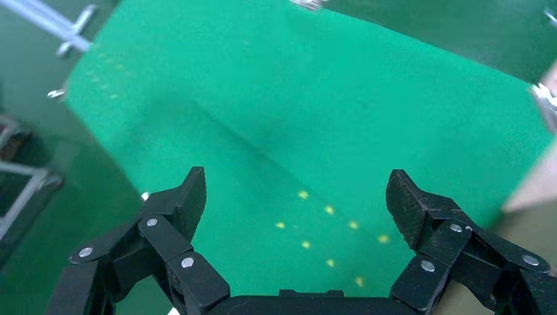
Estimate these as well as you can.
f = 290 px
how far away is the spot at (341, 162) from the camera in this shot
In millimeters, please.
545 mm
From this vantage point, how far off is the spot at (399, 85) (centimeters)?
52.3 cm
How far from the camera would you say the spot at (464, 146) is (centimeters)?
45.9 cm
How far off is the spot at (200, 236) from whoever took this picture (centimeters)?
65.5 cm
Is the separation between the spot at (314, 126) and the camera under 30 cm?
no
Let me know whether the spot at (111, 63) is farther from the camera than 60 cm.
yes
